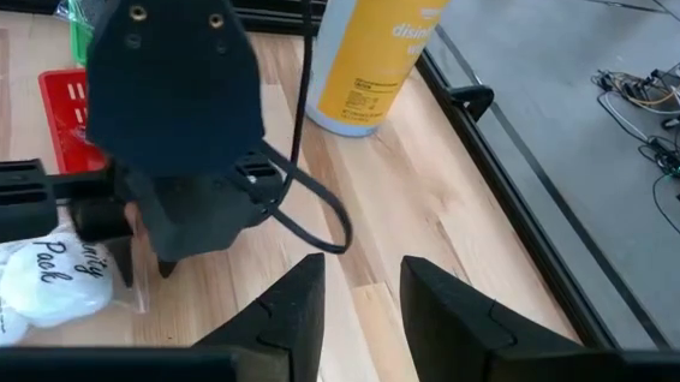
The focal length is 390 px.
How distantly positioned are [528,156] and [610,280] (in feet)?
2.40

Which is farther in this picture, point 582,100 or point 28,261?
point 582,100

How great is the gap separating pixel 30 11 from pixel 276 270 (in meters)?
0.41

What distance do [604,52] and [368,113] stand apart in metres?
3.82

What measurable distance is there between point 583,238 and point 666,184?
99.1 centimetres

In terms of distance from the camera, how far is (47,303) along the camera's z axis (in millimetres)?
243

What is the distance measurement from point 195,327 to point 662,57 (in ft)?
15.41

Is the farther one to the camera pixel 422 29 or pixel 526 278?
pixel 526 278

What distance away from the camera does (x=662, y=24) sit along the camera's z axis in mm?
4133

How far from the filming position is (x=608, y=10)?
4034 millimetres

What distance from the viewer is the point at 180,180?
195mm

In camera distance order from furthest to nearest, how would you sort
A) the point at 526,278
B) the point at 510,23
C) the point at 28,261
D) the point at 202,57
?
1. the point at 510,23
2. the point at 526,278
3. the point at 28,261
4. the point at 202,57

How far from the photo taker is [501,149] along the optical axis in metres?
2.13

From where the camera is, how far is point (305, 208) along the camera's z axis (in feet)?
1.26

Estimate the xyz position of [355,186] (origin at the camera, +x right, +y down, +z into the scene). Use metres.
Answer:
(0.016, -0.004, 0.421)

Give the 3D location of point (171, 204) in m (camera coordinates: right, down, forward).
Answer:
(-0.086, 0.007, 0.195)

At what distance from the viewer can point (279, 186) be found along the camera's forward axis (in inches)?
10.92

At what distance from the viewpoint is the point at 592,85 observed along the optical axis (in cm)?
294.0

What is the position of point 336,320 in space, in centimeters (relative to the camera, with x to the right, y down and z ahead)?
(-0.3, 10.9, 32.6)

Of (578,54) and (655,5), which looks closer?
(578,54)

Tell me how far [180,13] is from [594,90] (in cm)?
342.0

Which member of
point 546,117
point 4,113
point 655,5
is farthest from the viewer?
point 655,5

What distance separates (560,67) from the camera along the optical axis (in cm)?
296.4
